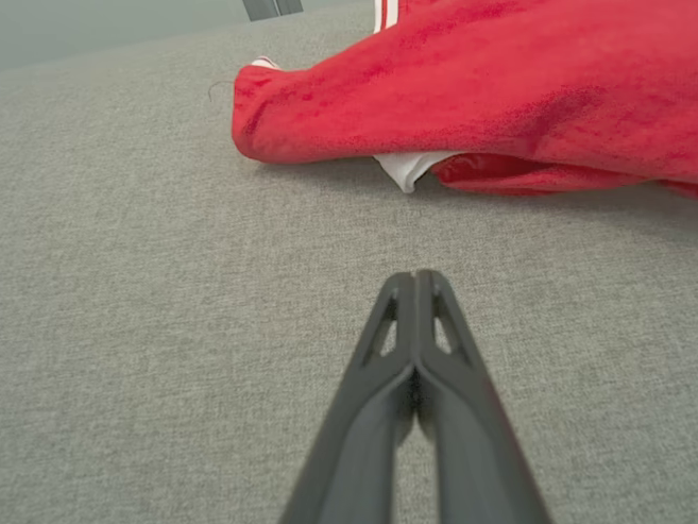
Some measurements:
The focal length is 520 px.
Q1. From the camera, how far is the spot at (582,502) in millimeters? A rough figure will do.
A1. 135 millimeters

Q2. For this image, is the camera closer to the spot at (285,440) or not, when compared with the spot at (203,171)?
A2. yep

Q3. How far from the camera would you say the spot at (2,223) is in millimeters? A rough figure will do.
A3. 246 millimeters

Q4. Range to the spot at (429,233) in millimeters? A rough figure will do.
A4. 192 millimeters

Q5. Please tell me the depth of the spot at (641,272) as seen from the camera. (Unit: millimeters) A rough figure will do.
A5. 170 millimeters

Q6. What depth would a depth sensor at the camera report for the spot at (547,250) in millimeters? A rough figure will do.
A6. 181 millimeters

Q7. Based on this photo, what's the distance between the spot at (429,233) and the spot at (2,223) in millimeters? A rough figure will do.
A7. 193 millimeters

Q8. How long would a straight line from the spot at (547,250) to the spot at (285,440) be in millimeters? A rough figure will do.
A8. 108 millimeters

